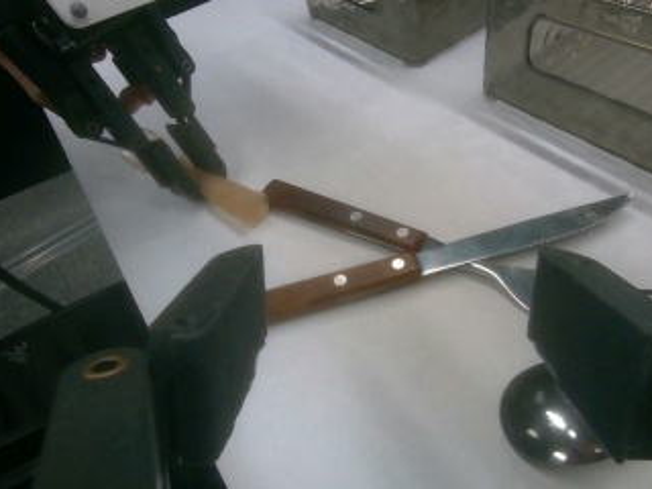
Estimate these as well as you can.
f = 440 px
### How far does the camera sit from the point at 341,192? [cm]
Depth: 25.4cm.

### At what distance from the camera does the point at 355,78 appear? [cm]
32.7cm or so.

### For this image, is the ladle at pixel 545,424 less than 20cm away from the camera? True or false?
true

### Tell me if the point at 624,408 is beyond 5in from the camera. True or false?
false

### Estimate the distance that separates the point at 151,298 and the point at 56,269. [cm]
Roughly 115.7cm in a straight line.

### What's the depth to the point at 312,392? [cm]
Roughly 18.3cm from the viewpoint.

